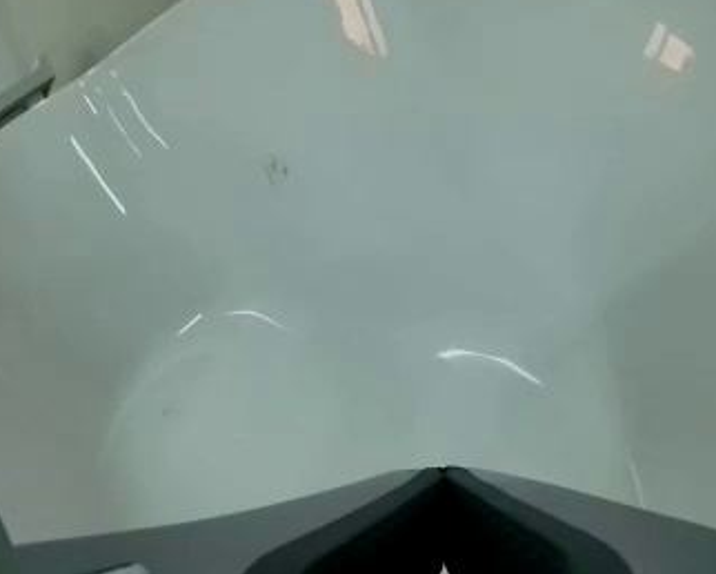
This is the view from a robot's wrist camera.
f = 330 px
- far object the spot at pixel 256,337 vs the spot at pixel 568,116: the spot at pixel 256,337
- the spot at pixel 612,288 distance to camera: 8 inches
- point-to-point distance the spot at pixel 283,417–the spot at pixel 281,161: 12 inches
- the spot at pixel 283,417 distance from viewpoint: 16 inches
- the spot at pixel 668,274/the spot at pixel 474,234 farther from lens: the spot at pixel 474,234
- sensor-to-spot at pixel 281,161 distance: 15 inches
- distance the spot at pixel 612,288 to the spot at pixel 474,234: 5 inches
